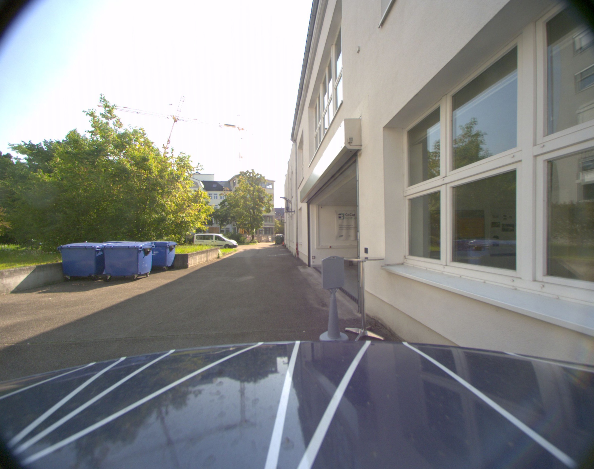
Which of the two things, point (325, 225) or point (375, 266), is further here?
point (325, 225)

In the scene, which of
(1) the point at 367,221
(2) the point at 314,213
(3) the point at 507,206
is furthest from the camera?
(2) the point at 314,213

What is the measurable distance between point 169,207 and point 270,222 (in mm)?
59117

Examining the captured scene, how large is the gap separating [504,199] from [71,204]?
16114mm

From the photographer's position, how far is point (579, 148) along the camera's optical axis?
4.32 ft

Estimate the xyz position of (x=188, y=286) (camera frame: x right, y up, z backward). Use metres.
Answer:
(-3.87, -1.73, -7.33)

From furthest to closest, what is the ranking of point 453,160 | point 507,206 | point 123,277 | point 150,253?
point 150,253, point 123,277, point 507,206, point 453,160

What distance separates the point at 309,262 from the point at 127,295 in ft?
23.0

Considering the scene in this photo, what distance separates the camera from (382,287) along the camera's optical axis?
3.21 m

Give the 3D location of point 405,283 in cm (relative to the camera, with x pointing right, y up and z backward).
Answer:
(159, -68, -308)

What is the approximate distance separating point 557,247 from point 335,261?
29.0 ft

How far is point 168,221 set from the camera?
13664mm

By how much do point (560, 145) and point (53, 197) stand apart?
16819 millimetres

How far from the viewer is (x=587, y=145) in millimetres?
1275

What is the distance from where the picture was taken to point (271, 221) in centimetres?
7343

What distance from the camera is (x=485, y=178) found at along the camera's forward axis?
74.9 inches

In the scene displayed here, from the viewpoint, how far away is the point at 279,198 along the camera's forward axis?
15047 mm

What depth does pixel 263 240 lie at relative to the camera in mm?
50909

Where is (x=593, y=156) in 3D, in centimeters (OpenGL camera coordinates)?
(177, 48, -125)

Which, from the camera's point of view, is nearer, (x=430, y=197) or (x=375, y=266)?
(x=430, y=197)

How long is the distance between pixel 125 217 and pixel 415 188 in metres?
13.1

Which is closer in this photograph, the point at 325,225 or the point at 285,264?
the point at 325,225

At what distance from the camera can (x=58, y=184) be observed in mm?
10400
